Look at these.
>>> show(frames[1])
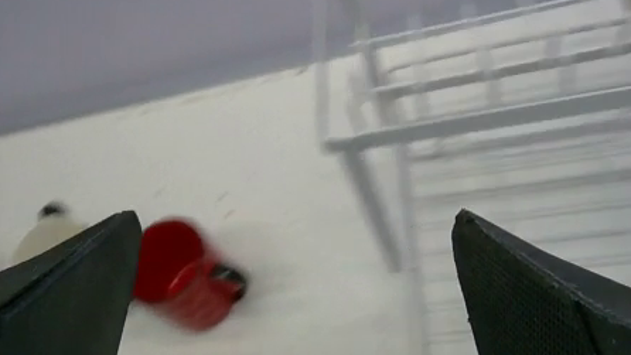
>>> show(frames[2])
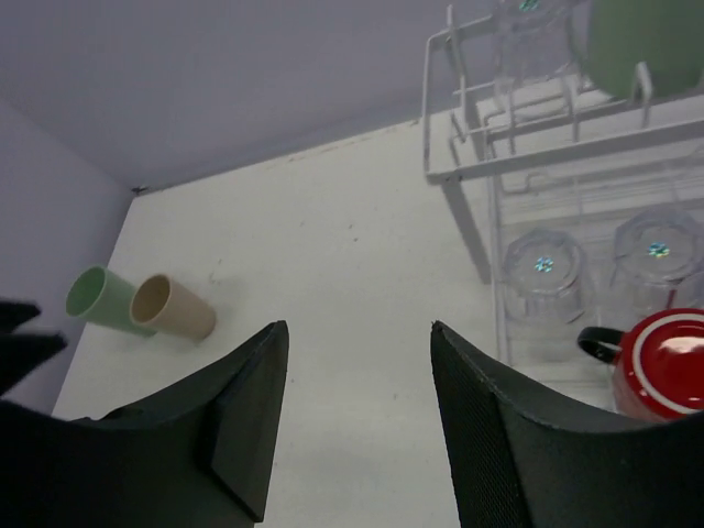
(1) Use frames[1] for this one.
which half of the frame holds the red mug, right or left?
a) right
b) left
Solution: b
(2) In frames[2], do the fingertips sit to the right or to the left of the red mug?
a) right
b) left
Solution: b
